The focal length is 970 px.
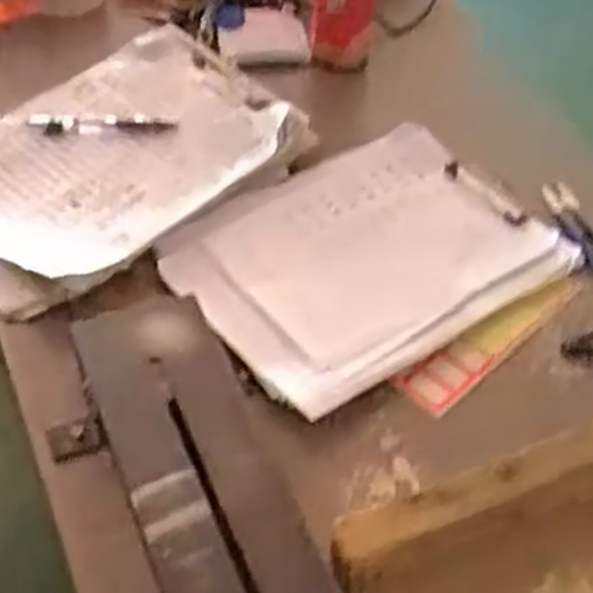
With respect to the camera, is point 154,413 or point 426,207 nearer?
point 154,413

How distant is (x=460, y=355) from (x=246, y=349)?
0.546 ft

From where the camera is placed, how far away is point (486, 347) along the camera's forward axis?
2.503 feet

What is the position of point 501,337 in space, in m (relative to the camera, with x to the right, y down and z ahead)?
(0.162, 0.033, 0.770)

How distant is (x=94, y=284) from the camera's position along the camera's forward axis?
768mm

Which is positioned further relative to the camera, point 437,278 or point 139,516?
point 437,278

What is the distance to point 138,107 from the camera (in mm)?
903

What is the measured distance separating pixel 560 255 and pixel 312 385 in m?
0.25

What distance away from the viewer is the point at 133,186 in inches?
32.83

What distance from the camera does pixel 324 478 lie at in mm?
680

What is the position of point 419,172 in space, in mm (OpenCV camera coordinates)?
(112, -113, 897)

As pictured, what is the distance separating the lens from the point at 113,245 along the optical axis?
79.1 cm

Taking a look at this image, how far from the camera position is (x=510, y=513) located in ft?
2.11

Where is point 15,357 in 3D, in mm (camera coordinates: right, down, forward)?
(-219, 48, 745)

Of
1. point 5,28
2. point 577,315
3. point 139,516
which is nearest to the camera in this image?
point 139,516

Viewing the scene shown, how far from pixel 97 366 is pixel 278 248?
0.19 m

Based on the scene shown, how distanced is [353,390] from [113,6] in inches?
21.76

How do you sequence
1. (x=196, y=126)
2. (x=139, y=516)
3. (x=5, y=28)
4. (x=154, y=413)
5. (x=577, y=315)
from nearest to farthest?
(x=139, y=516)
(x=154, y=413)
(x=577, y=315)
(x=196, y=126)
(x=5, y=28)

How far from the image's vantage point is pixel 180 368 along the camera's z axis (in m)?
0.70

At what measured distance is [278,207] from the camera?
2.729 feet

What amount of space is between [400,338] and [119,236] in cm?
24.8

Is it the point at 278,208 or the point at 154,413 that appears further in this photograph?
the point at 278,208

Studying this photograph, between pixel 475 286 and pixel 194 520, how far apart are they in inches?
12.48
